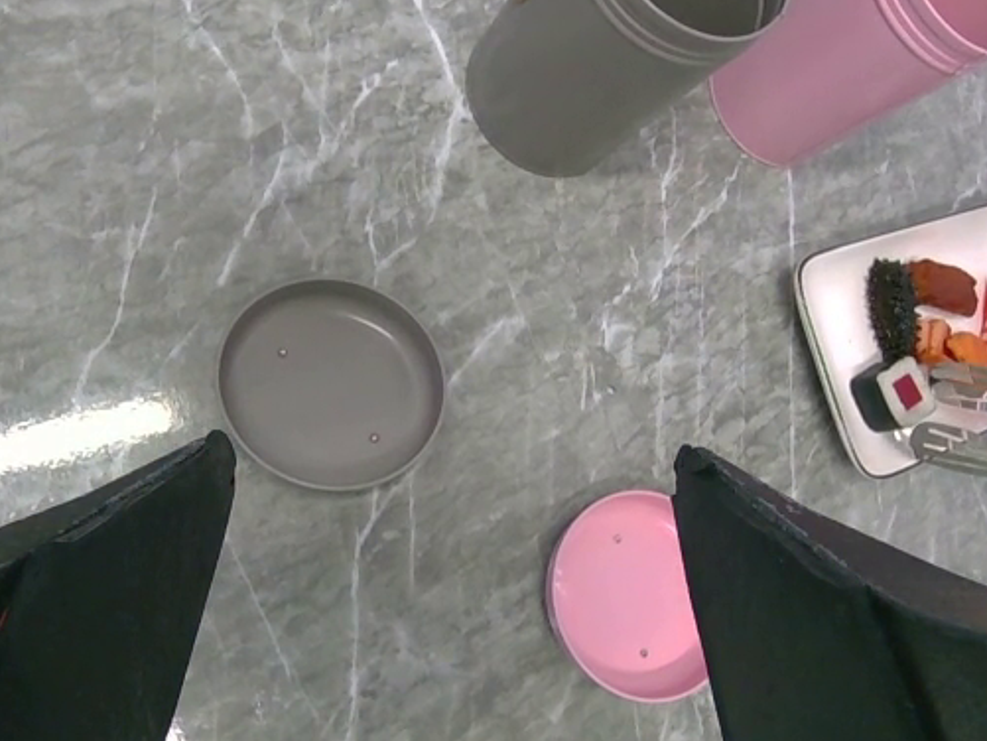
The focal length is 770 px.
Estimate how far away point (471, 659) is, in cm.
41.1
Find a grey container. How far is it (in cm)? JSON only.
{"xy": [574, 58], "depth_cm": 36.9}
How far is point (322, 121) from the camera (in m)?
0.426
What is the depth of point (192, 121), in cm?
40.0
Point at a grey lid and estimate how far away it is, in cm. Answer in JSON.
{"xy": [329, 371], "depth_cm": 40.0}
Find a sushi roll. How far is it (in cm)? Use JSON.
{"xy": [893, 393], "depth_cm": 50.4}
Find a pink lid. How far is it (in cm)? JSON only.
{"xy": [617, 600], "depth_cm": 43.6}
